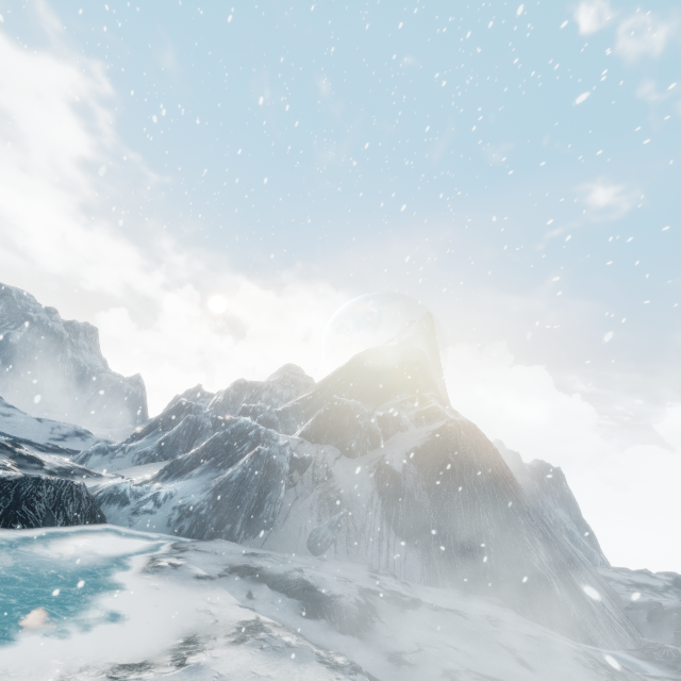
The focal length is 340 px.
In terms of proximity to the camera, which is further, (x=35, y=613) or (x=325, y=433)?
(x=325, y=433)

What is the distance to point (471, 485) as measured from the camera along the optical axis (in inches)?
837

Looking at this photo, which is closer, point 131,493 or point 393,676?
point 393,676

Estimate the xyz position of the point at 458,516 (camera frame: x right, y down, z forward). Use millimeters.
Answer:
(6734, 10085, 19500)

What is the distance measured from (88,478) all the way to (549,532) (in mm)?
28129

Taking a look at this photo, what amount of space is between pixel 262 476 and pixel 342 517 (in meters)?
4.77

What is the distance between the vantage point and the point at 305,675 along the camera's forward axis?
18.5 ft

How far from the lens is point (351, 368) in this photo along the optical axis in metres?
47.3

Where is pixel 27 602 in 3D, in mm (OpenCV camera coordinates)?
(-6385, 5344, 6938)

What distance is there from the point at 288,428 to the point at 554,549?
84.2 ft

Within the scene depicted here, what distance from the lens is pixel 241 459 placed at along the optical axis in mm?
19234

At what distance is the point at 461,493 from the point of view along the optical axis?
20.6 m

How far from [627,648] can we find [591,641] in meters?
2.84

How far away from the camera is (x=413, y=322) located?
59438mm

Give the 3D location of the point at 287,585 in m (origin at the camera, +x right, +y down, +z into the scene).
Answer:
(-1.55, 7.23, 10.03)

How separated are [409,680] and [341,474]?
1456 cm

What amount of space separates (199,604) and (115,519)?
25.3ft

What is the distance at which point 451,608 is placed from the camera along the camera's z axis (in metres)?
12.7

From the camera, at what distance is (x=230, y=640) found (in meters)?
6.50

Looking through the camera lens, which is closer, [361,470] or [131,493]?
[131,493]

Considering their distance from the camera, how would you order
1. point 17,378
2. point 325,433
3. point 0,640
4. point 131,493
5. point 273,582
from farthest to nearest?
point 17,378, point 325,433, point 131,493, point 273,582, point 0,640

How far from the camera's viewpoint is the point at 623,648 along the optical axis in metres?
15.9

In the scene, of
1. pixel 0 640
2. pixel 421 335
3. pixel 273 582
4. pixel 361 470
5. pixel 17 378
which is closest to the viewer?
pixel 0 640
